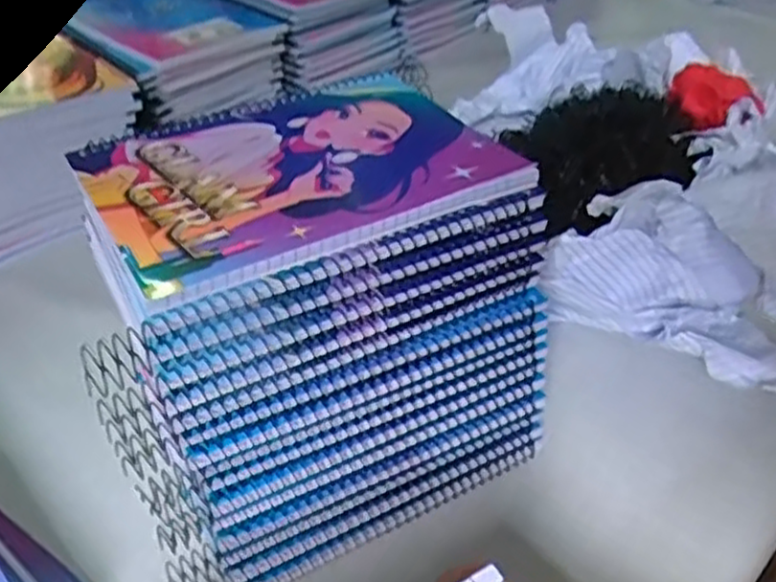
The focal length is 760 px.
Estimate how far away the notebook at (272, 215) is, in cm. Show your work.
Edge pixels: (119, 307), (535, 164)
Real span ≈ 22.2 cm
Span in pixels = sqrt((535 - 119)^2 + (307 - 164)^2) = 440 px
Depth = focal length * real span / span in pixels = 760 * 22.2 / 440 = 38.3 cm
